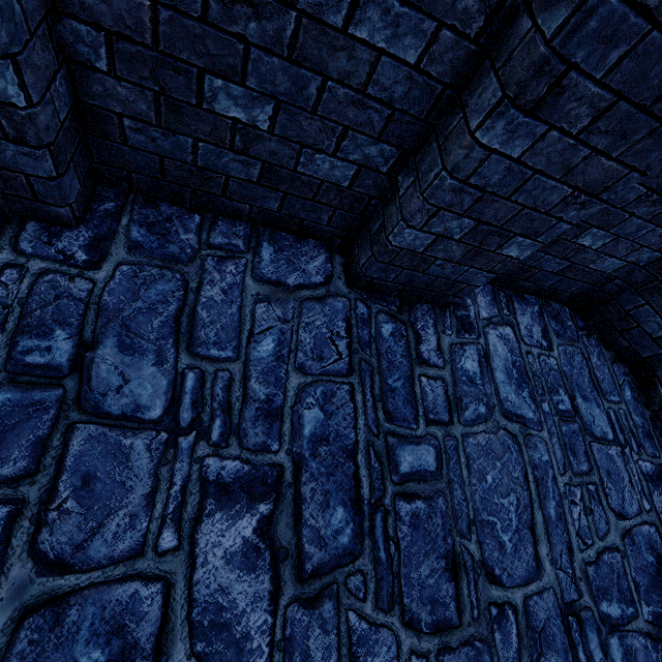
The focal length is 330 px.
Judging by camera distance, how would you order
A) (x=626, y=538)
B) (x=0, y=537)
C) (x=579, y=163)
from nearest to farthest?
(x=0, y=537), (x=579, y=163), (x=626, y=538)

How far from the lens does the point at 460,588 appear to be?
6.57 feet

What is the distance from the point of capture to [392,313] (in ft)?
8.73

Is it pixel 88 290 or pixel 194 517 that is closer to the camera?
pixel 194 517

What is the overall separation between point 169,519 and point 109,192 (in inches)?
78.2

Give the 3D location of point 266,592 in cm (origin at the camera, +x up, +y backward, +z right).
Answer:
(-128, -163, -32)

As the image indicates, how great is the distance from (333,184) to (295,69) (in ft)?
2.26

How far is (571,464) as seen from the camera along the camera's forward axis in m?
2.77

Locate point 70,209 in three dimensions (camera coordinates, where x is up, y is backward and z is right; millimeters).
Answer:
(679, -1850, -1454)

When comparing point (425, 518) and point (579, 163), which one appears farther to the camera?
point (425, 518)

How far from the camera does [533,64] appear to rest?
4.14ft

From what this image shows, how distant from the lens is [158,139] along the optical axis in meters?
1.86

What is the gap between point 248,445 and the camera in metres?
1.86

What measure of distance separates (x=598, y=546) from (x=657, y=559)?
0.70 metres

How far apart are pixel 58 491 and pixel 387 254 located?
84.7 inches

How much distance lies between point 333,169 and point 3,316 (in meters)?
1.94

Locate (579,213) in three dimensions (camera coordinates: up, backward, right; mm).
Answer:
(679, -1913, 1438)

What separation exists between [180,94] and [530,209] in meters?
1.95

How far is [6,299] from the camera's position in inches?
66.6

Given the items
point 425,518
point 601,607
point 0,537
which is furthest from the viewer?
point 601,607

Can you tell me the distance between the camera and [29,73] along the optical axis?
1.28 m

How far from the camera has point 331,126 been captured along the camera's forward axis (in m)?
1.81

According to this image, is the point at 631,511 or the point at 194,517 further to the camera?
the point at 631,511
